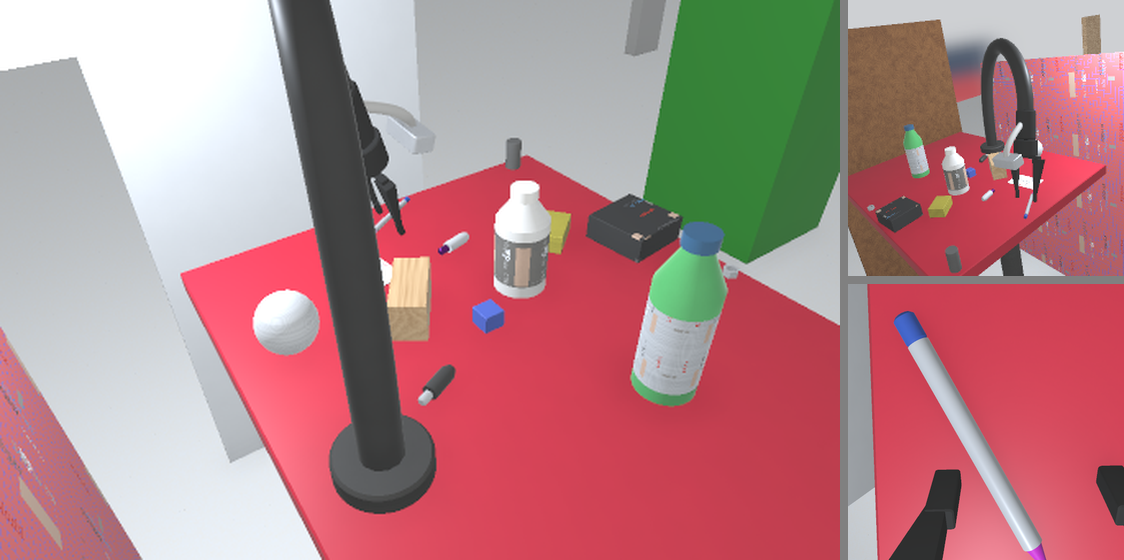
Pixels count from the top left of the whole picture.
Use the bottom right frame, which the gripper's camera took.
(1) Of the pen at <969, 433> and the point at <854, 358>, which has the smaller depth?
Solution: The pen at <969, 433> sits closer.
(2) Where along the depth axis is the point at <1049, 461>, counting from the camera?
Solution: Maybe 11.2 centimetres.
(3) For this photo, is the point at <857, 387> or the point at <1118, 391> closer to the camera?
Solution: The point at <1118, 391> is closer.
